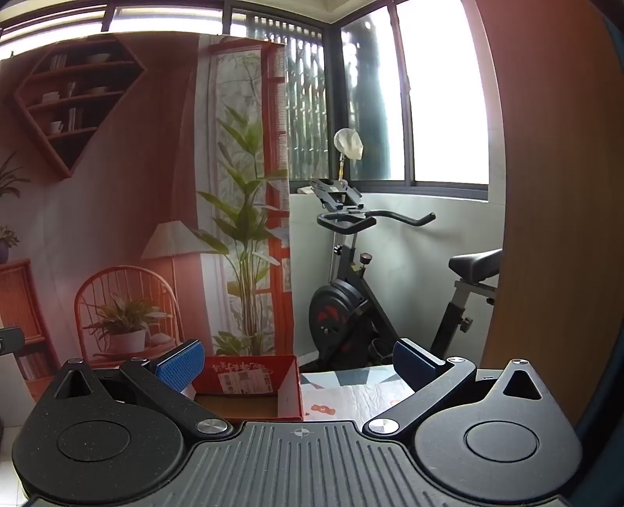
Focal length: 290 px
What depth would a depth sensor at the camera report for the spot at (337, 295) (centimetres)? Round it.
Answer: About 141 cm.
What is the distance between the camera and the spot at (270, 168) (centimetres)? Round it.
Answer: About 111 cm.
Which one's further back, the spot at (348, 325) or the spot at (243, 64)?
Answer: The spot at (348, 325).
By how much does the camera's distance to the spot at (373, 134) exceed its distance to the spot at (199, 181) (centimetres)? Round it.
Answer: About 64 cm.
